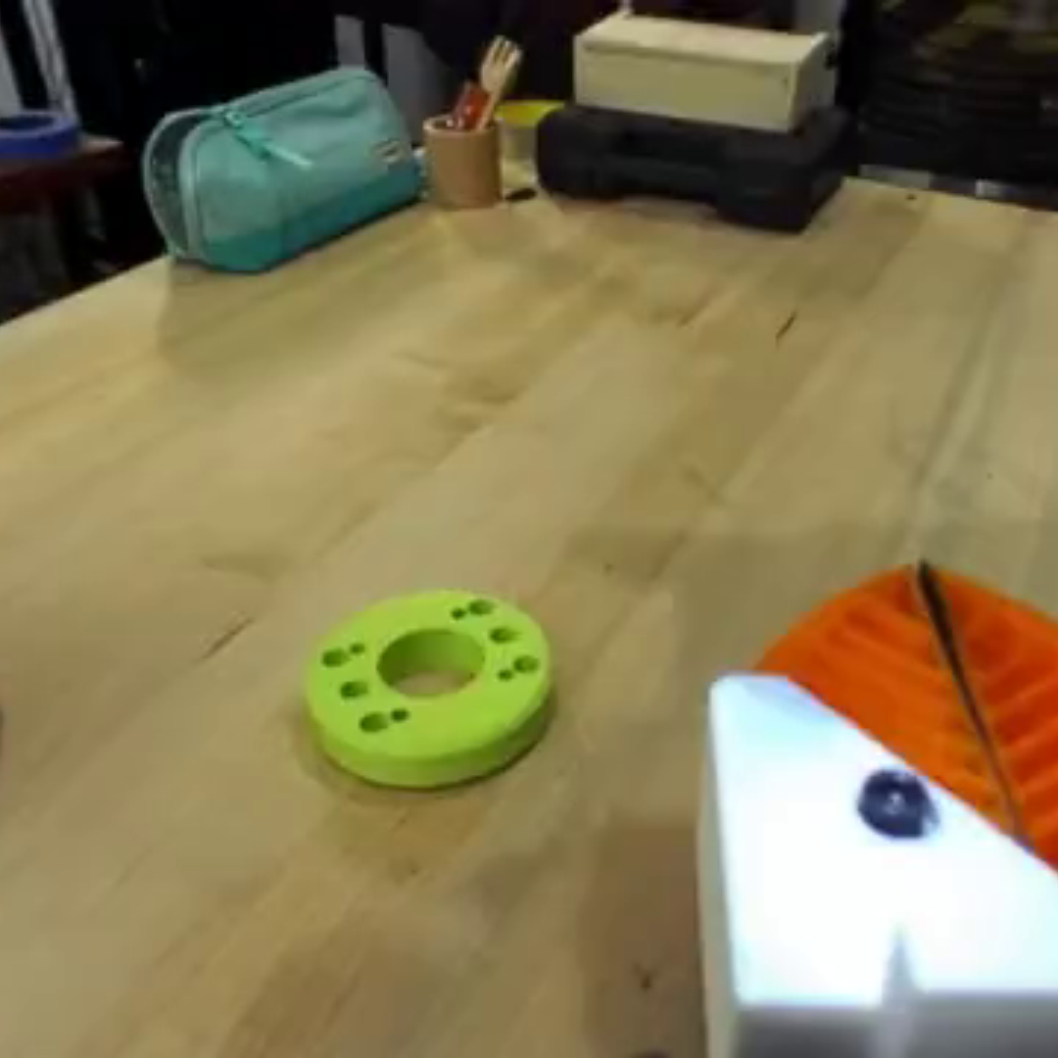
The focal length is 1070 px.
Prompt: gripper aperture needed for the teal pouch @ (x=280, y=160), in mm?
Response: 112

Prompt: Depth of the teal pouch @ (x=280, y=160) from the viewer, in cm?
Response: 73.1

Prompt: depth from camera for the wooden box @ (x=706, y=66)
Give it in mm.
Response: 859

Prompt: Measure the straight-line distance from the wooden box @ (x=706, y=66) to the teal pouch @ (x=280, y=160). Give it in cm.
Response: 34.5

